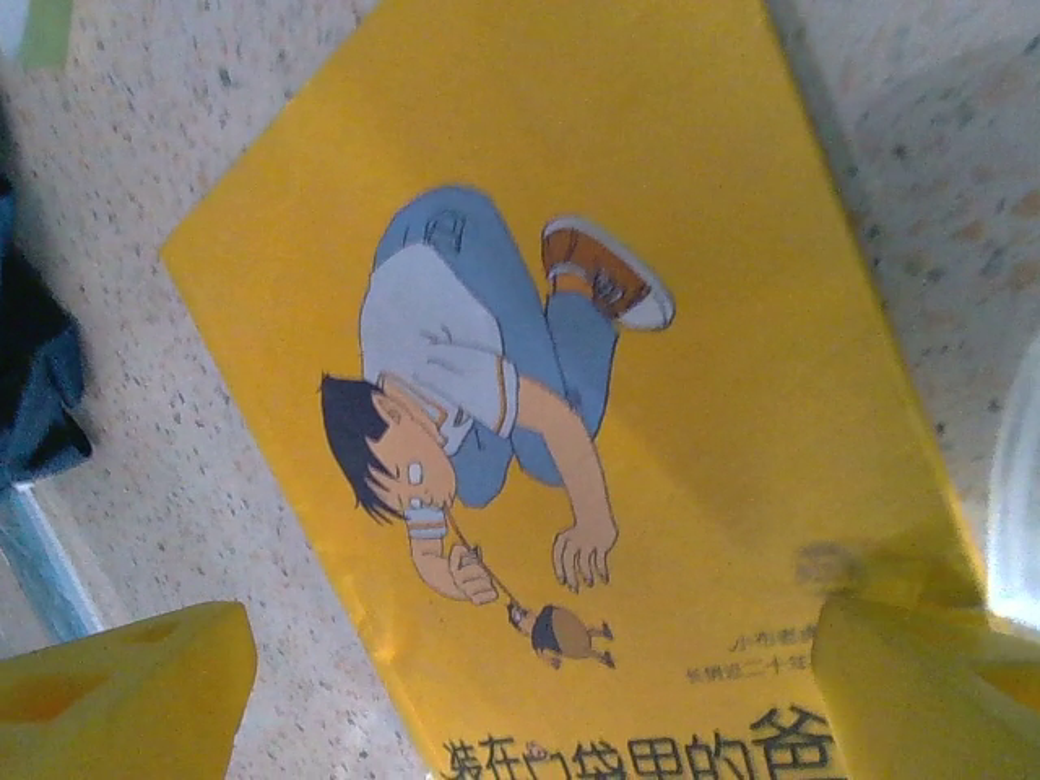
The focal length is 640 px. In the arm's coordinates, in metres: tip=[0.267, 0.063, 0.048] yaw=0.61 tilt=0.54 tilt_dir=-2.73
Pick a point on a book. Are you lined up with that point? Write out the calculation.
Book: pixel (528, 293)
Where the gripper would land: (613, 534)
Offset right in the picture ≈ -0.017 m
Offset up in the picture ≈ 0.044 m
Picture right, in the arm's axes = (cos(yaw), sin(yaw)) = (cos(0.61), sin(0.61)) = (0.820, 0.573)
Picture up, in the arm's axes = (-sin(yaw), cos(yaw)) = (-0.573, 0.820)
Move = offset right × picture right + offset up × picture up = -0.017 × (0.820, 0.573) + 0.044 × (-0.573, 0.820) = (-0.039, 0.026) m
Target = tip + move = (0.267, 0.063) + (-0.039, 0.026) = (0.228, 0.089) m
Distance to move = √((-0.039)² + 0.026²) = 0.047 m
Lined up (within 0.02 m)? 0.047 ≥ 0.02, so no
